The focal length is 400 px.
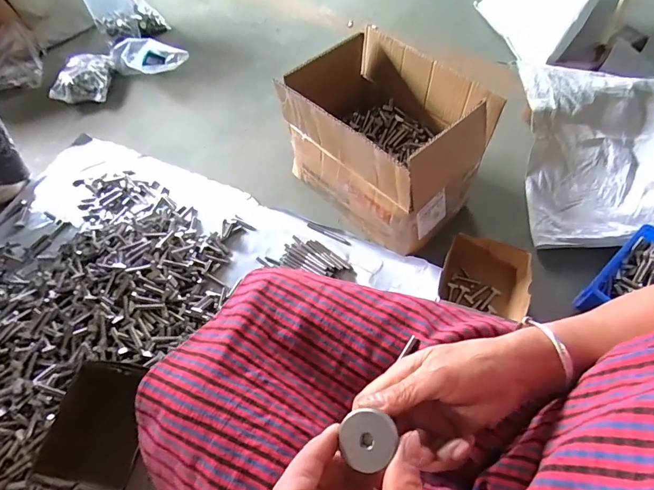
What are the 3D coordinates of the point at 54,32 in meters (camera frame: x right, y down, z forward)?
(-0.888, -0.698, 1.363)

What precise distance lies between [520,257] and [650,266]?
0.209 meters

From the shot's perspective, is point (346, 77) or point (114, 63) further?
point (114, 63)

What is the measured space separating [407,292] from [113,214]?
26.72 inches

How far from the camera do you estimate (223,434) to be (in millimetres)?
309

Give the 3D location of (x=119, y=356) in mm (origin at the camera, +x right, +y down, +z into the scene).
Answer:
(-336, 182, 677)

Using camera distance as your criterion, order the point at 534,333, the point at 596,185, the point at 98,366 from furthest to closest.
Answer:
the point at 596,185 → the point at 98,366 → the point at 534,333

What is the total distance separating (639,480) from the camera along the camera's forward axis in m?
0.183

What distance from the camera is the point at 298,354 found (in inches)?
14.71

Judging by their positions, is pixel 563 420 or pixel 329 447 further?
pixel 563 420

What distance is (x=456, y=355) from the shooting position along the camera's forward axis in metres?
0.278

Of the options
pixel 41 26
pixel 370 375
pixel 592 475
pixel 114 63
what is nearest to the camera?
pixel 592 475

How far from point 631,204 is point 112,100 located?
1344 mm

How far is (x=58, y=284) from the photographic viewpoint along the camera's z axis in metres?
0.795

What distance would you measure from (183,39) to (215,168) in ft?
2.002

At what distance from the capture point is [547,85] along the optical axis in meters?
0.891

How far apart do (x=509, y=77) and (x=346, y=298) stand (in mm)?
1058

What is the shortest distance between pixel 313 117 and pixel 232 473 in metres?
0.561

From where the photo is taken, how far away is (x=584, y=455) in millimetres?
214

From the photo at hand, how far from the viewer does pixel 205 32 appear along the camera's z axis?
1384mm

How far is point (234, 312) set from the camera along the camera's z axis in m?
0.381

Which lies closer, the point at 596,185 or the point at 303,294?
the point at 303,294

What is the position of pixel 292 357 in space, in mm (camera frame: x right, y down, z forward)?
(-30, 103, 372)
